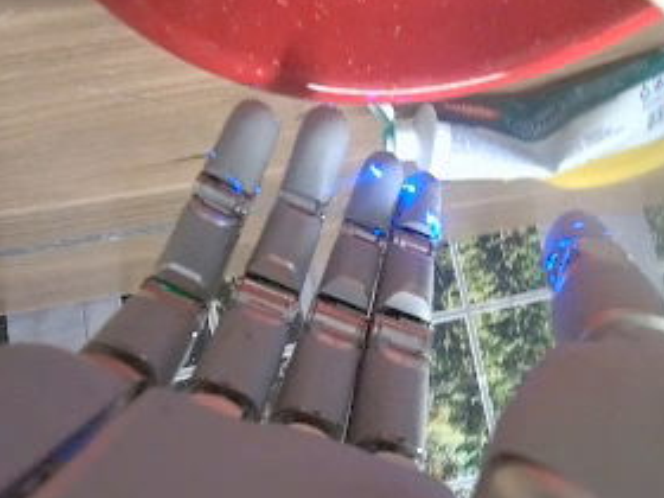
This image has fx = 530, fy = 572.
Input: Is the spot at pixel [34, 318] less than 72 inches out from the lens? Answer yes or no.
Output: yes
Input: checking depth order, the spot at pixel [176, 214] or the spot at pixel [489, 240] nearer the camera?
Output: the spot at pixel [176, 214]
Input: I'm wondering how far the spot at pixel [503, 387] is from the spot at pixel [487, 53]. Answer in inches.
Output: approx. 22.3 inches
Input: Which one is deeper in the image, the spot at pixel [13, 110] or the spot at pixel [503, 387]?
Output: the spot at pixel [503, 387]
